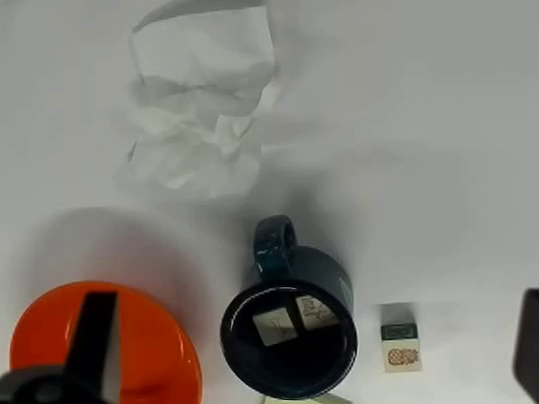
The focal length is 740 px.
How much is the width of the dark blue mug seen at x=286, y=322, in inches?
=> ~3.6 inches
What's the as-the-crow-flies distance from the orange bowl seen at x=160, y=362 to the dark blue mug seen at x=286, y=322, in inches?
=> ~5.3 inches
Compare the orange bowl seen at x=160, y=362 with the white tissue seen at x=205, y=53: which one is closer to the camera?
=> The white tissue
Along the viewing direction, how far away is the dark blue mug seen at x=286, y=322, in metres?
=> ~0.599 metres
